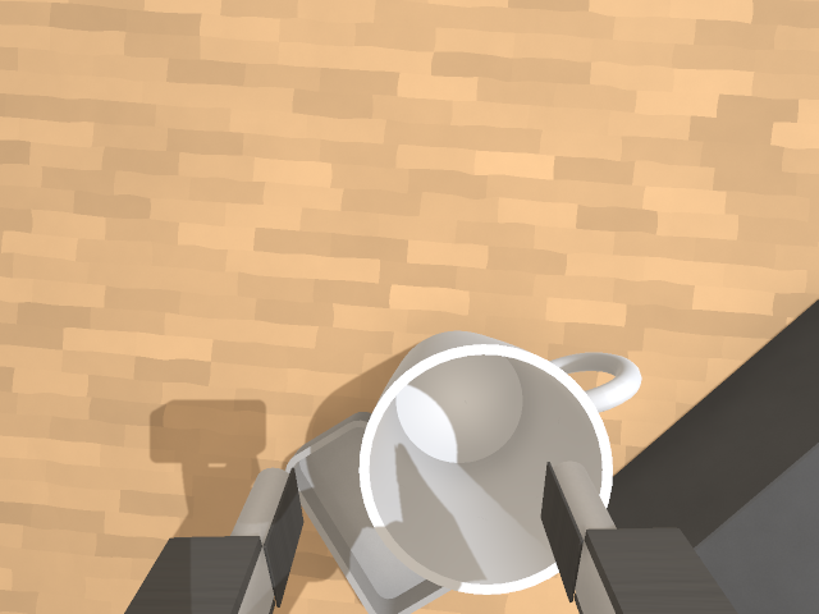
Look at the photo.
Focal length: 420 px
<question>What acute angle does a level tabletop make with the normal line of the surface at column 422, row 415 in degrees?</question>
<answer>90</answer>
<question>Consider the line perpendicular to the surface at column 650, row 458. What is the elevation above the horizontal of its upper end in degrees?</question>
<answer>0</answer>
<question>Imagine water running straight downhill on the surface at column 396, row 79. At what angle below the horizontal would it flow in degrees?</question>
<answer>0</answer>
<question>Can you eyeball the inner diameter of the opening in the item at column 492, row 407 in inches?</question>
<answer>3.4</answer>
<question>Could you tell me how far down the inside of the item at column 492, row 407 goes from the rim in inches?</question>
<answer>4.2</answer>
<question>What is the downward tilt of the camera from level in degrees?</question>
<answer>88</answer>
